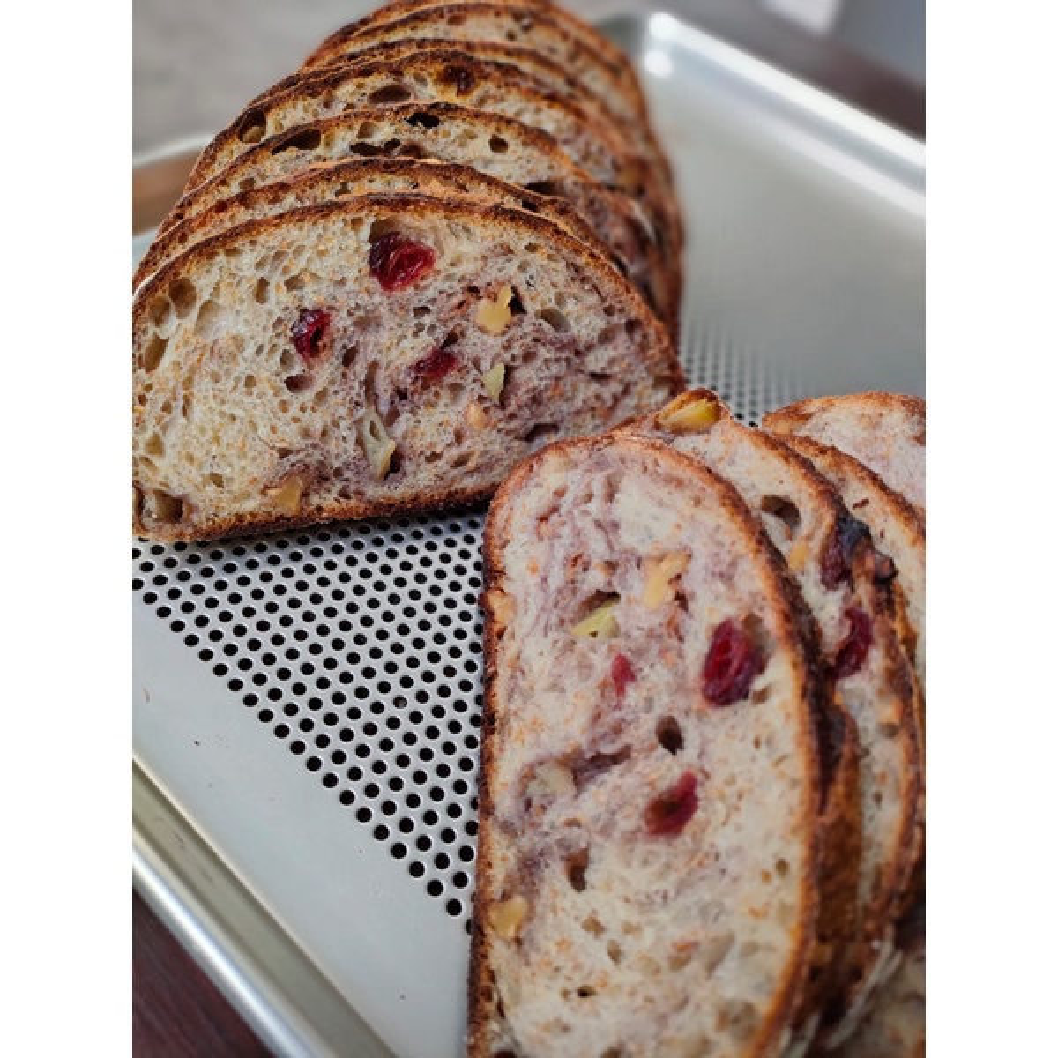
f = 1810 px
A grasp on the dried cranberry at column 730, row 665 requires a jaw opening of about 10 mm.
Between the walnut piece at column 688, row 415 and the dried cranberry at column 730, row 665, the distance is 69 mm.
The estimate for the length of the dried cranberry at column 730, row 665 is 16 mm.
